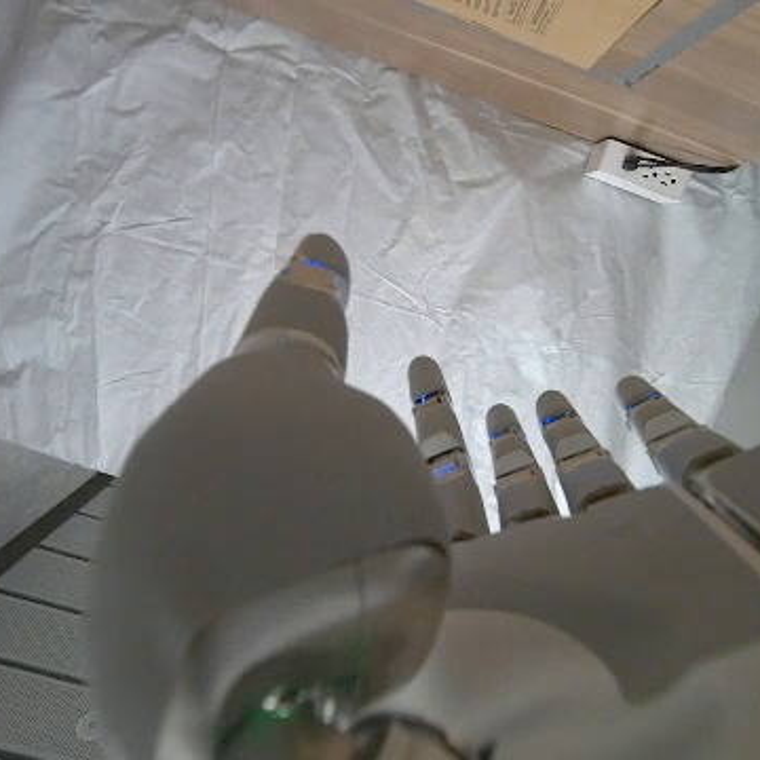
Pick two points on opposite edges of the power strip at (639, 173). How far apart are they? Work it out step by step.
Real size ≈ 14.6 cm
Opposite edges: (592, 154), (682, 190)
Apparent size = √((682 − 592)² + (190 − 154)²) = 97 px
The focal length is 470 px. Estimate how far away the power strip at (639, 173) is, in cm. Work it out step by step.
Distance = focal length × real size ÷ apparent size = 470 × 14.6 ÷ 97 = 70.7 cm
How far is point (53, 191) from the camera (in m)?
0.82
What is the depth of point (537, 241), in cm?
77.9
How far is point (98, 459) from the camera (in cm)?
98.2
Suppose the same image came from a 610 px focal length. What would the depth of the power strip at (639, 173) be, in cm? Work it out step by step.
Distance = focal length × real size ÷ apparent size = 610 × 14.6 ÷ 97 = 91.8 cm
